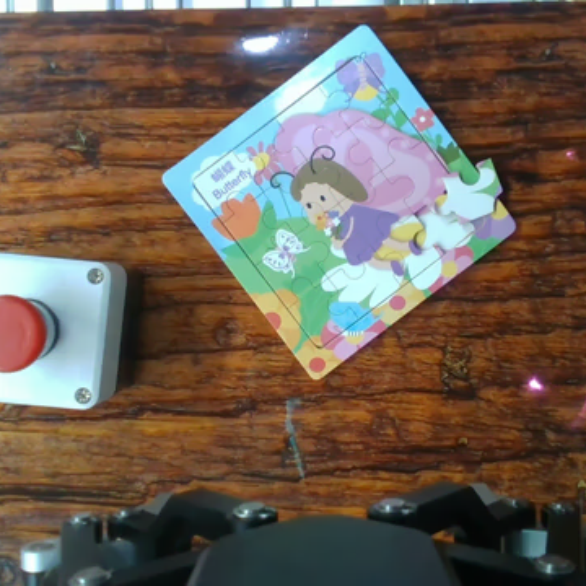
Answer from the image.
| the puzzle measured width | 5.6 inches |
